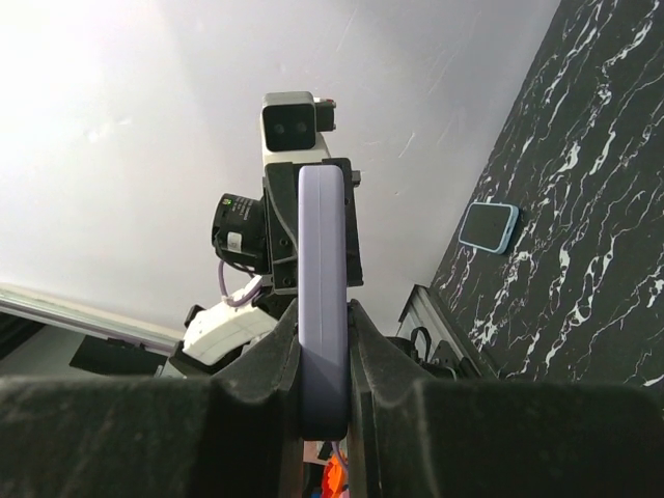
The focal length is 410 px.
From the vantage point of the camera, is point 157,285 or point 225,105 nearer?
point 225,105

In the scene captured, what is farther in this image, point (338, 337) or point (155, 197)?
point (155, 197)

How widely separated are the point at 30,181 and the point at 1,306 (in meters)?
0.272

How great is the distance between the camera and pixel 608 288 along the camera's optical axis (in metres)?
0.402

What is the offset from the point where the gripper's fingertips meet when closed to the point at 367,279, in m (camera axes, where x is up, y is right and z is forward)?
(-0.037, 0.077, 0.730)

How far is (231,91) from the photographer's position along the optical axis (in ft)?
2.457

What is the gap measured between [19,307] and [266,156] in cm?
80.0

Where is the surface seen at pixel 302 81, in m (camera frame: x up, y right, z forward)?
(0.316, -0.056, 0.747)

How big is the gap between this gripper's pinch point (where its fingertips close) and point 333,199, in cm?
5.2

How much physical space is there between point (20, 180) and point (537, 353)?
944 millimetres

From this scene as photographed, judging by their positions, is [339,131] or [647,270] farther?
[339,131]

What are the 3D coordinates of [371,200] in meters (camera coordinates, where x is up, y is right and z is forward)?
(0.106, 0.079, 0.823)

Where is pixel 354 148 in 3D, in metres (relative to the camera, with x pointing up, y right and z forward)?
(0.202, 0.042, 0.790)

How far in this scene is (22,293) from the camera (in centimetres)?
85.5

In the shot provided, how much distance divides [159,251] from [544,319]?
0.714 m

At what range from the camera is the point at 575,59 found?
58.2cm

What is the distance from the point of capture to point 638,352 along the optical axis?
1.154ft

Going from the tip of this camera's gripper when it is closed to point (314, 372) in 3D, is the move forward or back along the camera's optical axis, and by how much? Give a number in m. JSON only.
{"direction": "back", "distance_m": 0.052}

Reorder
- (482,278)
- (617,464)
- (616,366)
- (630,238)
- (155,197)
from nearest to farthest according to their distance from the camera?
(617,464)
(616,366)
(630,238)
(482,278)
(155,197)

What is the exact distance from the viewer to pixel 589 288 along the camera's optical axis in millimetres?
425

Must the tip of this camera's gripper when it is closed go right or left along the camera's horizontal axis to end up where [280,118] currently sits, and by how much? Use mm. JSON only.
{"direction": "left", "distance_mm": 39}

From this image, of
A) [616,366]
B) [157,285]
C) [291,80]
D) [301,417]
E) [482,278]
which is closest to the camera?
[301,417]

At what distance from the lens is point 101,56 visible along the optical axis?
0.723 metres

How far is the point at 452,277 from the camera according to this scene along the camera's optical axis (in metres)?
0.743

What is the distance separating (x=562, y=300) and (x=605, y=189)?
0.433 feet

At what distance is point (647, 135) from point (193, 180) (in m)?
0.711

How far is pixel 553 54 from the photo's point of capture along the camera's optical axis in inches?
25.30
